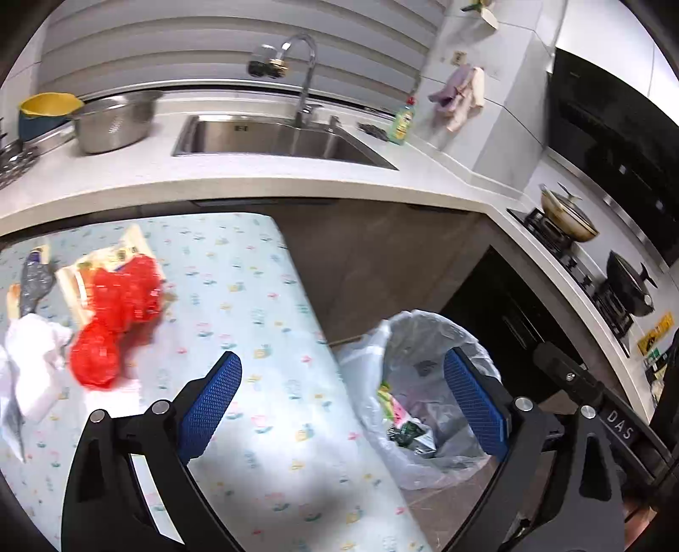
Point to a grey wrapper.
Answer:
[36, 280]

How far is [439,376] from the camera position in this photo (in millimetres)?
432

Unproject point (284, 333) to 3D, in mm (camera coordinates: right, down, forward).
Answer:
(-64, 67, 292)

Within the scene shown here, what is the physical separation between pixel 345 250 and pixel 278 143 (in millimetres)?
490

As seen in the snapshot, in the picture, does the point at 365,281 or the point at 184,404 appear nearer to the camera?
the point at 184,404

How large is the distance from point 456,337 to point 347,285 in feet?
1.49

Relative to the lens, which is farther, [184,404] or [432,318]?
[432,318]

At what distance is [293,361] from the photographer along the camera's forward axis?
0.27m

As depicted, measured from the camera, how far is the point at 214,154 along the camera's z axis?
442 millimetres

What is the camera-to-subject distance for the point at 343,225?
2.001 feet

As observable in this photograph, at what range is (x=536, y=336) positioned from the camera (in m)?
0.71

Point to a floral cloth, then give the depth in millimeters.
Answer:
(254, 297), 317 millimeters

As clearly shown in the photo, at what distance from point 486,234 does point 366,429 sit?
858 mm

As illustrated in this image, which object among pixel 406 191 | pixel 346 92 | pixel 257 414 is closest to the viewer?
pixel 257 414

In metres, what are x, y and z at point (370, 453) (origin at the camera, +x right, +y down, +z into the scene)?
(0.030, 0.176, 0.214)

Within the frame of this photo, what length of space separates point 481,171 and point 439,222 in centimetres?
36.4

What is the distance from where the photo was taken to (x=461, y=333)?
1.247ft

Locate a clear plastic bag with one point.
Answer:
(429, 339)

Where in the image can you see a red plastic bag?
[114,309]

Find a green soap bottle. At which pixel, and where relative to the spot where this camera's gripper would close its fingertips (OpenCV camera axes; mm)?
[401,123], offset (249, -653, 788)

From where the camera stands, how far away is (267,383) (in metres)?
0.24

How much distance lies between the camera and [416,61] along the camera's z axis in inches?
34.40

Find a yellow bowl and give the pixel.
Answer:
[46, 111]
